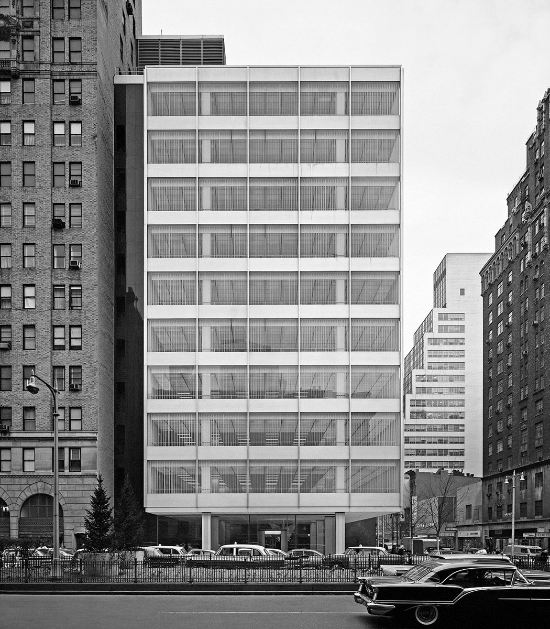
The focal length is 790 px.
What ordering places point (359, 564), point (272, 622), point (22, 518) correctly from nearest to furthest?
point (272, 622)
point (359, 564)
point (22, 518)

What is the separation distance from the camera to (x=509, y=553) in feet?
201

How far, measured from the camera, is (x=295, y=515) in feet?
203

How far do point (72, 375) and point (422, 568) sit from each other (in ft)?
143

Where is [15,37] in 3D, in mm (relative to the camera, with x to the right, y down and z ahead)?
(-20502, -21868, 62219)

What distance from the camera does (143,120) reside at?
65812 mm

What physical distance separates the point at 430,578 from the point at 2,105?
54.5 m

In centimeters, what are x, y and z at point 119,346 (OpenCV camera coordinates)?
(-1285, 267, 6519)

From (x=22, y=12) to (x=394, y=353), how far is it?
4006 centimetres

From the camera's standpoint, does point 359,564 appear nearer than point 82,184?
Yes

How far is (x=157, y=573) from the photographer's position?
102 feet

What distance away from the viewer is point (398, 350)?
6259 cm

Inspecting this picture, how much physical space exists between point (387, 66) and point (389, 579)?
52489 millimetres

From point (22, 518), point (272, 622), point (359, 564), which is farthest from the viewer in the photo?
point (22, 518)

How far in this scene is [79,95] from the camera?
6216 centimetres

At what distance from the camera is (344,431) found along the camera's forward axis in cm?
6125

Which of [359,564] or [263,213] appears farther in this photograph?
[263,213]

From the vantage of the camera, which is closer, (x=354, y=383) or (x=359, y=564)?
(x=359, y=564)

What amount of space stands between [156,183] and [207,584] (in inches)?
1600

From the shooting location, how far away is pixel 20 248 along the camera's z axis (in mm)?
60781

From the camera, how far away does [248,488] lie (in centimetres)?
6069

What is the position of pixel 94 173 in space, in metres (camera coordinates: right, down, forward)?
(-14.09, -10.99, 61.31)

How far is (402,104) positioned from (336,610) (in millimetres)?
49408
